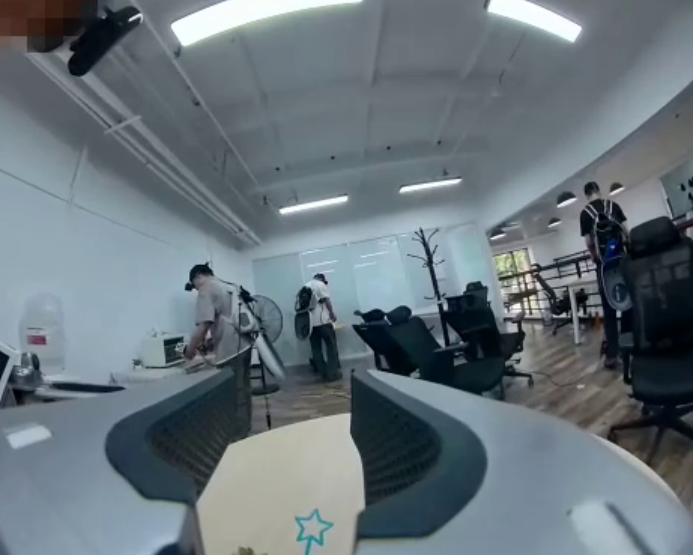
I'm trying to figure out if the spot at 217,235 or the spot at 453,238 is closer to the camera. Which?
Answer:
That would be the spot at 217,235.
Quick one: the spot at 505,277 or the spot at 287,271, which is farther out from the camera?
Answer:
The spot at 505,277 is more distant.
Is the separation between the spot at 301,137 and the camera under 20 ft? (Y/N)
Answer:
Y
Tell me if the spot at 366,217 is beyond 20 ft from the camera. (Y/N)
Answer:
N
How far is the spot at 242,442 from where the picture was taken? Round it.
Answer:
Looks like 2 ft.
